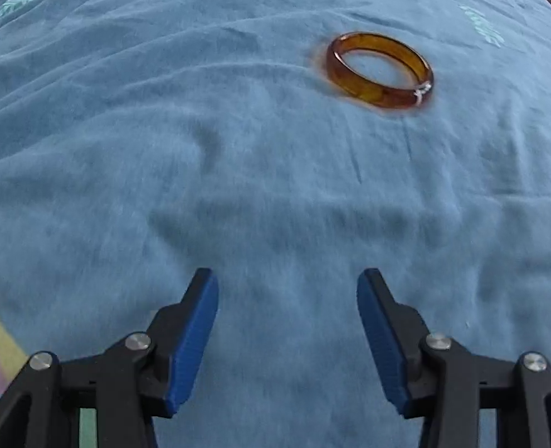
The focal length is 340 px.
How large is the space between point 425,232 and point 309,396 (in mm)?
93

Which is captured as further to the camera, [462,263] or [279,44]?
[279,44]

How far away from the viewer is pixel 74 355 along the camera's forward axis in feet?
0.380

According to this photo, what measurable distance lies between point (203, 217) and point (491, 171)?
167 millimetres

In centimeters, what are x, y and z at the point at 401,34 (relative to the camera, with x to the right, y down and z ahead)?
(10.3, -15.2, 23.5)

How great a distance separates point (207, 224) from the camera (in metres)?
0.146

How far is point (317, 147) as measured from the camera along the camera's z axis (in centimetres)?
16.9

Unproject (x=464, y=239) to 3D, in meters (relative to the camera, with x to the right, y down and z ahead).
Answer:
(0.095, 0.010, 0.155)

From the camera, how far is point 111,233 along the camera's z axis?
0.138m

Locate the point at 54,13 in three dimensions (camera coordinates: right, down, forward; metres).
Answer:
(-0.197, -0.176, 0.211)

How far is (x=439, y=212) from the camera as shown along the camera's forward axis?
16.0 cm

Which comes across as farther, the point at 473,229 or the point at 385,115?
the point at 385,115

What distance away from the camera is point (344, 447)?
11.4 centimetres

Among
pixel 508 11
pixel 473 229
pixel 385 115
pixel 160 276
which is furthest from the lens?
pixel 508 11

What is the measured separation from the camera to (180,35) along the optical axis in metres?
0.194

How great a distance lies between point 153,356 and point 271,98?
0.489ft

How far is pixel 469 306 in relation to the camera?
0.140 m

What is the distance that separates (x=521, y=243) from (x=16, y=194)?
27.0cm

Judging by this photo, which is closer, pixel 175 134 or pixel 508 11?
pixel 175 134

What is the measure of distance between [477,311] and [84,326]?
174 mm

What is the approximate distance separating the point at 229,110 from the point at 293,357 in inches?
4.94

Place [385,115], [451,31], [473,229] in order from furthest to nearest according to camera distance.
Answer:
[451,31]
[385,115]
[473,229]

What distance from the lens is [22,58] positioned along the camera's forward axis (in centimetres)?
17.6
